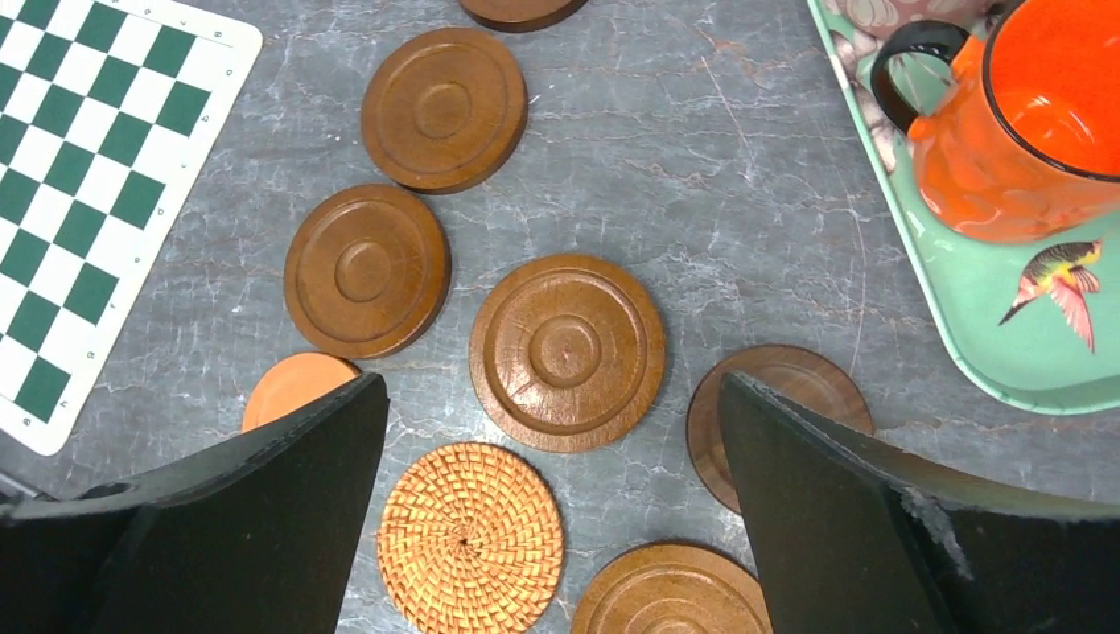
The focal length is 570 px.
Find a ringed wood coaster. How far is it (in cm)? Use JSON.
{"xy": [367, 270], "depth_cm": 35.2}
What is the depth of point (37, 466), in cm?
39.0
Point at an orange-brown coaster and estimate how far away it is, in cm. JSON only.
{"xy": [468, 534], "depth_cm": 31.2}
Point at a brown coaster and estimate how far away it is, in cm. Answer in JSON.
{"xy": [565, 336], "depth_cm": 31.7}
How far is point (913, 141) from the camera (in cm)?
28.7
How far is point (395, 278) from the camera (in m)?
0.34
